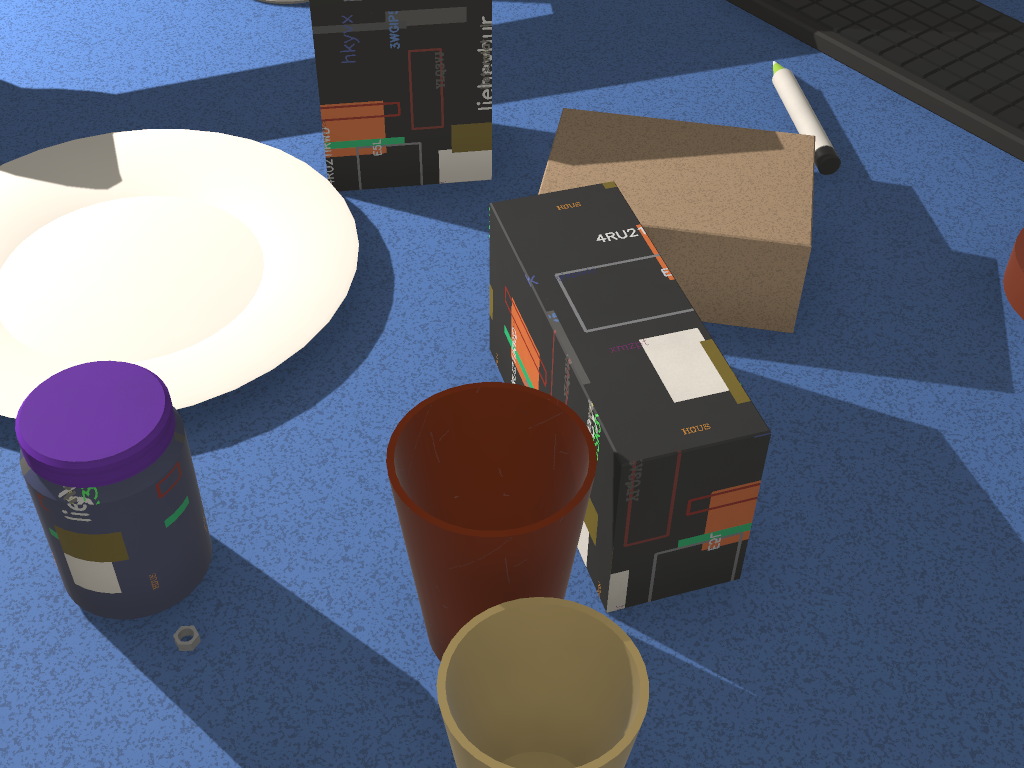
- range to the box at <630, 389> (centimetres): 54.6
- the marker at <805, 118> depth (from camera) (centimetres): 84.8
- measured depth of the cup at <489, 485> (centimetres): 55.9
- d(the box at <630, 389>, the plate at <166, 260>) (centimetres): 33.0
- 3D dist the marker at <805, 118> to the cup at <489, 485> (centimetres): 41.1
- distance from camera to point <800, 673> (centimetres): 56.2
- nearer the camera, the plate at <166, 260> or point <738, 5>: plate at <166, 260>
